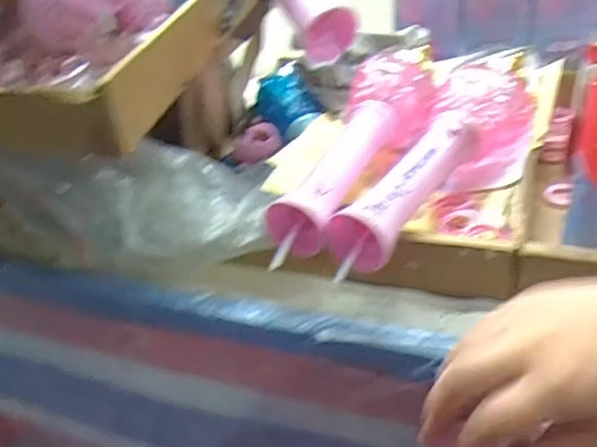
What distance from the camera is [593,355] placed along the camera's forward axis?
0.269 m

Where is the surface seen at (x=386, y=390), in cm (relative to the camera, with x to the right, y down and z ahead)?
(6.3, 12.0, 43.1)

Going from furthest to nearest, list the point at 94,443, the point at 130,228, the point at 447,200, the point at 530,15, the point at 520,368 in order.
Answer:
the point at 530,15 → the point at 94,443 → the point at 447,200 → the point at 130,228 → the point at 520,368

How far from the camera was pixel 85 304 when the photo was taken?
511 mm

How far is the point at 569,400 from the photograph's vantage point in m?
0.268

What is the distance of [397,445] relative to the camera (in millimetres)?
456

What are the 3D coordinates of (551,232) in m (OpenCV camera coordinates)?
(0.233, 0.009, 0.551)

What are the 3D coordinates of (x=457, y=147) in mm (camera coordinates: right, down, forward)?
(133, -64, 502)

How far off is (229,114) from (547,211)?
1.097 ft

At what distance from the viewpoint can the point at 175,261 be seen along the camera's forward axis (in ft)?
1.613

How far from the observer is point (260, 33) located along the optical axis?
661mm

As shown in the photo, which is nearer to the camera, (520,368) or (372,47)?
(520,368)

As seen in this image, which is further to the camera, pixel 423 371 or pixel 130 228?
pixel 130 228

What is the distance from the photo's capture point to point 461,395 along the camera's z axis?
0.974 ft

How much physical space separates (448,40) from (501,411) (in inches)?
24.47

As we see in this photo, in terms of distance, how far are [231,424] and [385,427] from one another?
140mm

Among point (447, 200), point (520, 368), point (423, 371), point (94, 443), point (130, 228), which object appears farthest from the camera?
point (94, 443)

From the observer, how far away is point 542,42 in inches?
31.83

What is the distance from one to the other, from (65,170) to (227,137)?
206mm

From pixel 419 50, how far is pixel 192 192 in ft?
1.010

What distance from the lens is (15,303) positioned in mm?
534

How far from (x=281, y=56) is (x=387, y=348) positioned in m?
0.485

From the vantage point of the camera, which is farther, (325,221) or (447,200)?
(447,200)
